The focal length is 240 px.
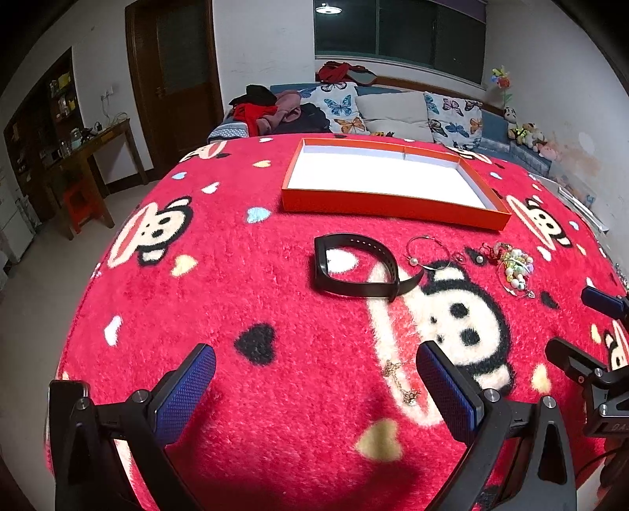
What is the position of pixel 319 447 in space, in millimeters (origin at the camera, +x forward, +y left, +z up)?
(121, -3, -107)

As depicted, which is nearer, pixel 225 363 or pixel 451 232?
pixel 225 363

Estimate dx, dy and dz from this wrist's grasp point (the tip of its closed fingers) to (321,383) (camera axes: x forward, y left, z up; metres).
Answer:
(0.019, -0.004, -0.038)

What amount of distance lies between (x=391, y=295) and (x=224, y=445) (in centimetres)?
17.1

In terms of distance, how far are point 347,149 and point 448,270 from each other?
0.929ft

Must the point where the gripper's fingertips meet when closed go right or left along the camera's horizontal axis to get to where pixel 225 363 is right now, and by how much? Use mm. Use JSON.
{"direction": "left", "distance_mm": 65}

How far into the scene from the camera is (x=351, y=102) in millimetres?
1439

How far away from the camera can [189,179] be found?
0.37 metres

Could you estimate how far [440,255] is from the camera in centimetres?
22.8

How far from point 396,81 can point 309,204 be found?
7.205 ft

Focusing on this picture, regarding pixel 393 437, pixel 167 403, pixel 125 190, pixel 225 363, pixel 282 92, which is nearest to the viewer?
pixel 167 403

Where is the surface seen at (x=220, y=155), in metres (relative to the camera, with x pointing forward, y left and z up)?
(0.430, 0.194, 0.243)

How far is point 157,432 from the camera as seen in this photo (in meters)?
0.05

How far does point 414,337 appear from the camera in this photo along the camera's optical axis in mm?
170

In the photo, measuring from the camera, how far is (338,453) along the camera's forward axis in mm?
118

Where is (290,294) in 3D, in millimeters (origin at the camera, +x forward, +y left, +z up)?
(199, 20, -17)

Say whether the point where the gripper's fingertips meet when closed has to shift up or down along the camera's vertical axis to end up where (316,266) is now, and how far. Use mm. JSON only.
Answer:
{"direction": "up", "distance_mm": 41}

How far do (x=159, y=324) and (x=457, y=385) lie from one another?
0.22 m

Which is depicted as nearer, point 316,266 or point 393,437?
point 393,437

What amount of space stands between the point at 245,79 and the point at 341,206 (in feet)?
6.55

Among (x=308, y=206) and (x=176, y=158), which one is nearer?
(x=308, y=206)

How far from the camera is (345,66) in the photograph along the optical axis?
1.38 m

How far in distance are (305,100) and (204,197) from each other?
155.3 centimetres

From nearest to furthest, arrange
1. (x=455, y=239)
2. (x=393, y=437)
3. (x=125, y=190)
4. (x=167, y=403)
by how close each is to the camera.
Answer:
(x=167, y=403) → (x=393, y=437) → (x=455, y=239) → (x=125, y=190)

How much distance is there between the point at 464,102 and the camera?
136.3cm

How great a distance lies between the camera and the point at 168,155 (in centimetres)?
195.5

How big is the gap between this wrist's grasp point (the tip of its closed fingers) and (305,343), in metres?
0.04
